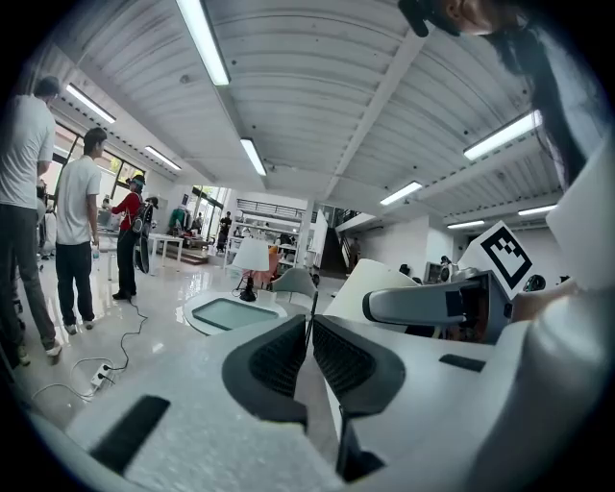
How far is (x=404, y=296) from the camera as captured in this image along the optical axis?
0.288 feet

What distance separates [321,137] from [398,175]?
70.39 inches

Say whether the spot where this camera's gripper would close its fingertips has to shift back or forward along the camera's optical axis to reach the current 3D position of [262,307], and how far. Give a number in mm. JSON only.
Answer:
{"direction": "forward", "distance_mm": 621}

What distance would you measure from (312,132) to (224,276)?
3526 millimetres

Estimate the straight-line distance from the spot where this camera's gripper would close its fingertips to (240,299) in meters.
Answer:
0.808

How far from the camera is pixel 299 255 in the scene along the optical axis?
4147mm

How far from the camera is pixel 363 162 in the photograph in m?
2.531

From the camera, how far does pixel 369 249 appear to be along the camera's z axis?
5853 millimetres

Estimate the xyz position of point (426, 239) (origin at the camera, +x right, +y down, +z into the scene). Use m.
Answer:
(3.666, -0.180, 3.795)

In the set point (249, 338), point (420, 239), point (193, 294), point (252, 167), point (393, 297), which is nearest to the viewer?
point (249, 338)

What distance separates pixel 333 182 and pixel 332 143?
113.0 cm

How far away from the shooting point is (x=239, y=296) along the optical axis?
78.8cm

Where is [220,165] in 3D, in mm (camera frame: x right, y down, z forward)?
(-2306, -2106, 3209)

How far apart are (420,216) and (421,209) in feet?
1.995

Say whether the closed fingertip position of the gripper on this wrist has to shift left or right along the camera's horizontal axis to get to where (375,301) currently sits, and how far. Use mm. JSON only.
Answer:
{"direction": "right", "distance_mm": 43}

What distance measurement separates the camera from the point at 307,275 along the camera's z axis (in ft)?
5.253

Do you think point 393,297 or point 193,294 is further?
point 193,294

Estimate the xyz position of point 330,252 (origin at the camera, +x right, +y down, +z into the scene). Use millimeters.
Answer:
(817, 251, 5370)

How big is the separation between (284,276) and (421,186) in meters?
2.714

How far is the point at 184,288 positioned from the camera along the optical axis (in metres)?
2.021

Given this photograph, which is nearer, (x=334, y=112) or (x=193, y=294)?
(x=334, y=112)

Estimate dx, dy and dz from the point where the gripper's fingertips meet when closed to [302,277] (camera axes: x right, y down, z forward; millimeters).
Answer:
(-74, 297, 1469)

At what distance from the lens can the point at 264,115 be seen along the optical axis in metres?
1.715

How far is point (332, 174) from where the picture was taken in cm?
296.6

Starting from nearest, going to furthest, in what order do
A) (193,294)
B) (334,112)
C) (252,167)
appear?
(334,112)
(193,294)
(252,167)

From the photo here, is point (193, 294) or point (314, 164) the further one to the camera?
point (314, 164)

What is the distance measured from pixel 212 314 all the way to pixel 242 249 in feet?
1.197
